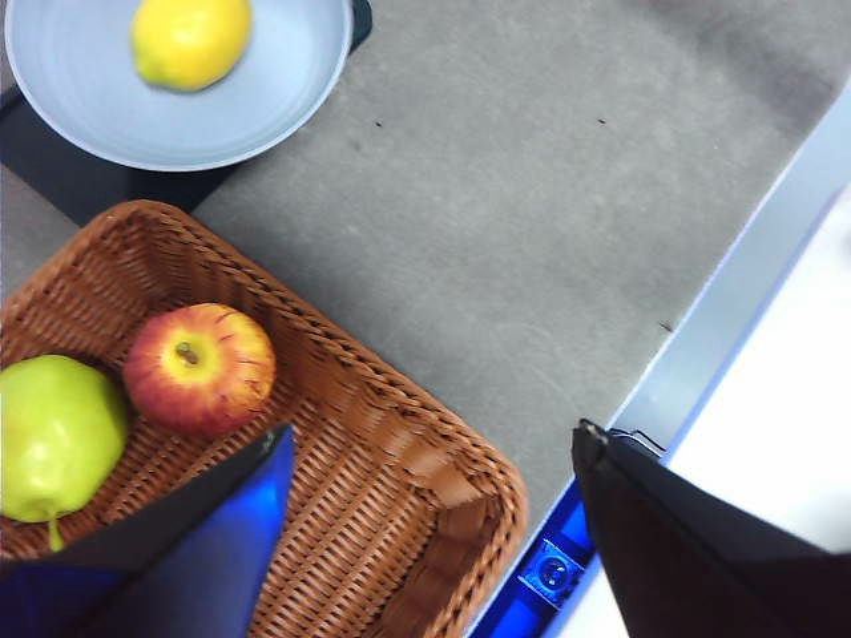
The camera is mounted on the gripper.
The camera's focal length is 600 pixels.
Expressed in the hand's own frame, the displacement to the plate at column 79, row 92 is twenty-six centimetres left, seven centimetres up and thirty-five centimetres forward.
